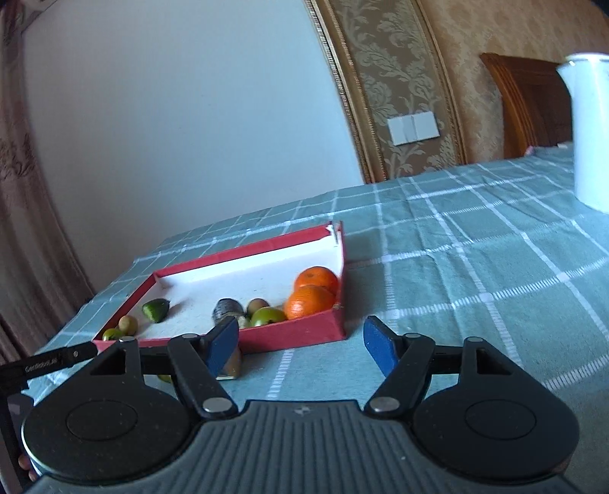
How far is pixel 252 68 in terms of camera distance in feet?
2.548

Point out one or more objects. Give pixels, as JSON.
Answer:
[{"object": "white kettle", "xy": [588, 129]}]

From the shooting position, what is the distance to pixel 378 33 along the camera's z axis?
68.6 cm

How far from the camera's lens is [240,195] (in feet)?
3.077

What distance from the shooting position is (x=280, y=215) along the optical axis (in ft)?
2.103

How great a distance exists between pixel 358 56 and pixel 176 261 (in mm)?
784

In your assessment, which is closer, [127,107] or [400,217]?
[400,217]

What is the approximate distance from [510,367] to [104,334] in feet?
1.297

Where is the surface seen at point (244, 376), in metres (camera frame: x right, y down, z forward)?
(-0.048, 0.104, 0.224)

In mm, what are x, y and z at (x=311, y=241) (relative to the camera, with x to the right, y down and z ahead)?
(13, -18, 396)

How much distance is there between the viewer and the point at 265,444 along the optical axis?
0.145ft

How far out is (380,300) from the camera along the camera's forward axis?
26.2 cm

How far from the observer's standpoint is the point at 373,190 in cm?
60.8

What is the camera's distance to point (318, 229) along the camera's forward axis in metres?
0.390

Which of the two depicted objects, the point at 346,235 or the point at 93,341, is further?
the point at 346,235

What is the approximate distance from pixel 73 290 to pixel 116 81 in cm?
88.6

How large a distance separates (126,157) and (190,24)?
1.770ft

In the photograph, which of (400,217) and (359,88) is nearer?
(400,217)
